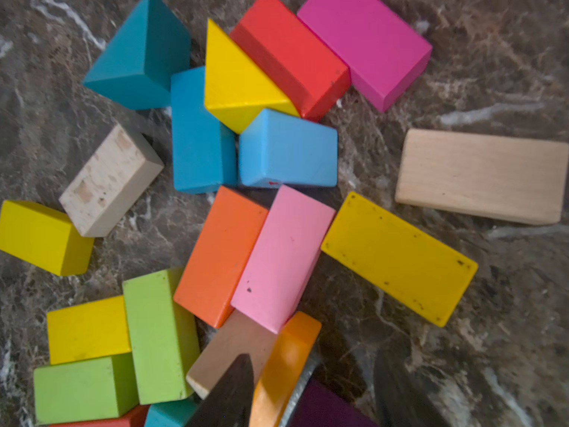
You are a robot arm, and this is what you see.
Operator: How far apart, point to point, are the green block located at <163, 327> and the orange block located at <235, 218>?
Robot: 65 mm
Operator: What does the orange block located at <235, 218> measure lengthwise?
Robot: 60 mm
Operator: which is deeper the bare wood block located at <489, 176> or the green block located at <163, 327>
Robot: the green block
